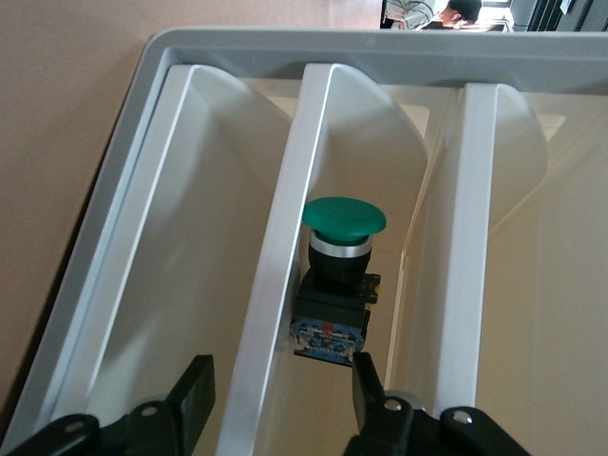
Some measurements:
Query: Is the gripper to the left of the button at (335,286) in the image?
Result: Yes.
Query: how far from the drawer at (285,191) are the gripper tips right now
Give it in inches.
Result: 3.2
